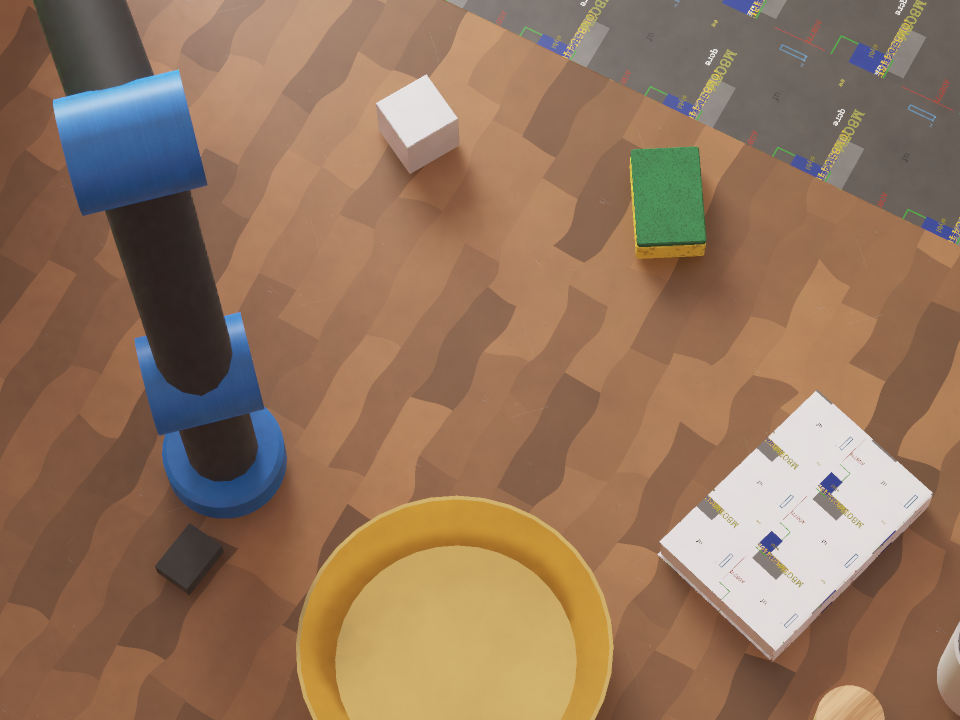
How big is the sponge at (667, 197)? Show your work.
Real size ≈ 9.0 cm
Endpoints: (664, 148), (671, 256)
Size in pixels = √((671 - 664)² + (256 - 148)²) = 108 px
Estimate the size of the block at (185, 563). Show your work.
Real size ≈ 4.6 cm
Endpoints: (171, 582), (207, 535)
Size in pixels = √((207 - 171)² + (582 - 535)²) = 59 px
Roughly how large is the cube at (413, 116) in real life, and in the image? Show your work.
Real size ≈ 6.5 cm
Endpoints: (399, 91), (437, 157)
Size in pixels = √((437 - 399)² + (157 - 91)²) = 76 px
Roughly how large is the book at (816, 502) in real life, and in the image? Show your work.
Real size ≈ 18.2 cm
Endpoints: (712, 605), (876, 443)
Size in pixels = √((876 - 712)² + (605 - 443)²) = 231 px
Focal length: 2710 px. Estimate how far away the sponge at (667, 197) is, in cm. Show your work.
Depth = focal length × real size / size in pixels = 2710 × 9.0 / 108 = 225.8 cm
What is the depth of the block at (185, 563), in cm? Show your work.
Depth = focal length × real size / size in pixels = 2710 × 4.6 / 59 = 211.3 cm
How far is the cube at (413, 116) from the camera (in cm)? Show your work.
Depth = focal length × real size / size in pixels = 2710 × 6.5 / 76 = 231.8 cm
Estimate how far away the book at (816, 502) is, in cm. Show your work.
Depth = focal length × real size / size in pixels = 2710 × 18.2 / 231 = 213.5 cm
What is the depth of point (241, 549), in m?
2.125
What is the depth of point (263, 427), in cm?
212.6
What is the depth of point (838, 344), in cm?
218.2
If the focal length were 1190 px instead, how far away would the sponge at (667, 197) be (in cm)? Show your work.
Depth = focal length × real size / size in pixels = 1190 × 9.0 / 108 = 99.2 cm
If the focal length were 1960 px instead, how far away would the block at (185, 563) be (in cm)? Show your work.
Depth = focal length × real size / size in pixels = 1960 × 4.6 / 59 = 152.8 cm
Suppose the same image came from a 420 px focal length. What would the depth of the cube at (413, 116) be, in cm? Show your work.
Depth = focal length × real size / size in pixels = 420 × 6.5 / 76 = 35.9 cm
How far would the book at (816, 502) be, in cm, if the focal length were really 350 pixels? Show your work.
Depth = focal length × real size / size in pixels = 350 × 18.2 / 231 = 27.6 cm
